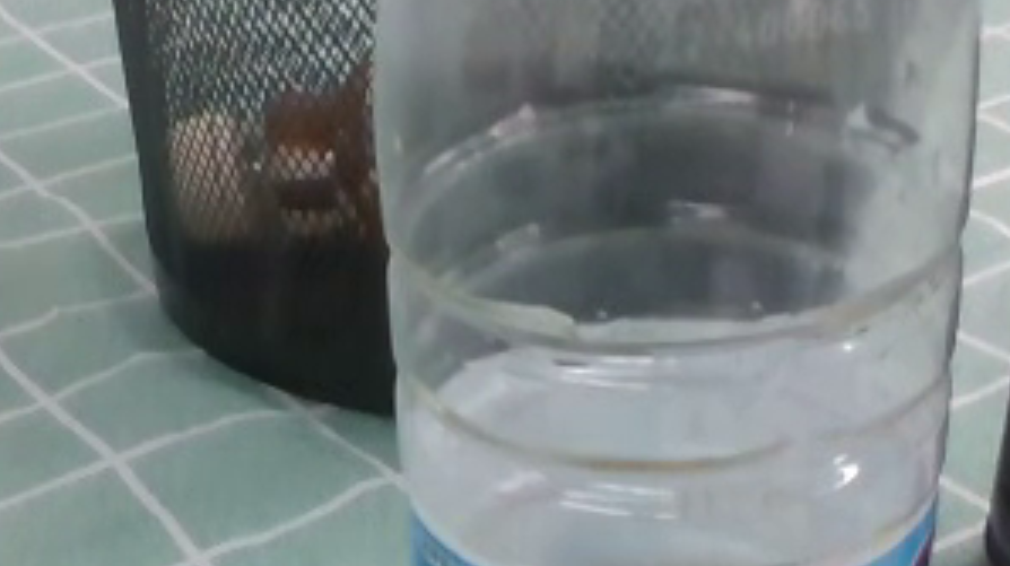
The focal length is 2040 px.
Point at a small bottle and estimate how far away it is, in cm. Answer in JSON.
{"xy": [679, 42], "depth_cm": 19.9}
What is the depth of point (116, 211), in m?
0.544
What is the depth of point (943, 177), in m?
0.211
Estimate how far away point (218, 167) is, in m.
0.446
